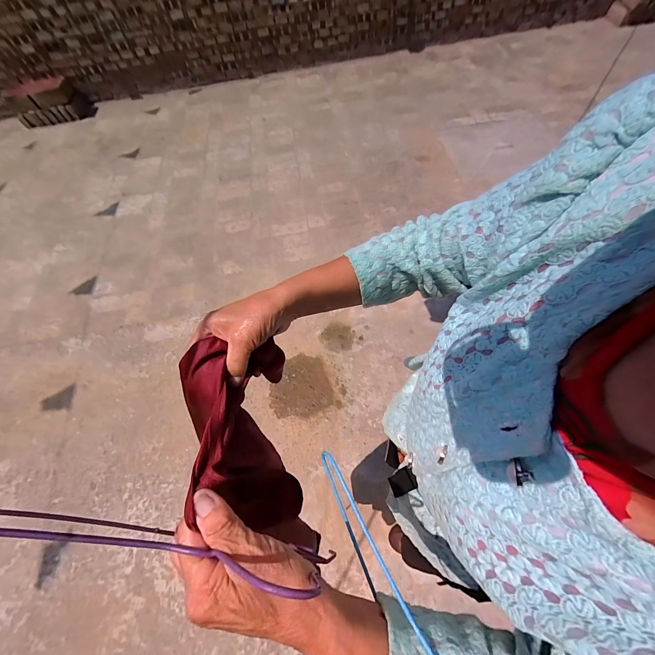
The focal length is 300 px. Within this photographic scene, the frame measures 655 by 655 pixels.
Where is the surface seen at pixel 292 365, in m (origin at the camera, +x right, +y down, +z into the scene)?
(-0.158, 0.176, 1.381)

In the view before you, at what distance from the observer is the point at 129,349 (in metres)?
1.442

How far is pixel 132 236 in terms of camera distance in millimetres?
1772

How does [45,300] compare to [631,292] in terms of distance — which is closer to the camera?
[631,292]

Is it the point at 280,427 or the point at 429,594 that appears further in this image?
the point at 280,427

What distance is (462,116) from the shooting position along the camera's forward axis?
2293mm

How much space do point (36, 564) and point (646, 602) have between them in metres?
1.664

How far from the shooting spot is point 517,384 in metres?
0.196

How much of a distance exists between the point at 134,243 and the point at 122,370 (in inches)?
31.66

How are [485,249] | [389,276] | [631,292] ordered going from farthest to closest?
[389,276] → [485,249] → [631,292]

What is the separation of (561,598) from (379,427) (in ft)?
3.464

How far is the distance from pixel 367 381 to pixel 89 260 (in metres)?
1.679

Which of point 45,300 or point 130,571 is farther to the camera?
point 45,300

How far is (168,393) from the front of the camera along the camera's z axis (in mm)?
1334

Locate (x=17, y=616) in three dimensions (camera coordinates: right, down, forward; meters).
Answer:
(-1.025, 0.955, 0.997)

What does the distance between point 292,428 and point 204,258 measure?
110.2 centimetres

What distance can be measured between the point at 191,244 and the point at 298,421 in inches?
48.05

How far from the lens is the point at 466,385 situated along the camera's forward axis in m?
0.236

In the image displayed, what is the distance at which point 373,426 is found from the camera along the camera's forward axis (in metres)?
1.201

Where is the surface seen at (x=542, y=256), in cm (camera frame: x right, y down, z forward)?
(14.6, -4.8, 20.5)

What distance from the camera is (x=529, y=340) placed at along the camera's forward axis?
0.650 feet

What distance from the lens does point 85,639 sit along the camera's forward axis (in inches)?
38.00

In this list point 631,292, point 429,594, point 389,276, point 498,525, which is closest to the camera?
point 631,292
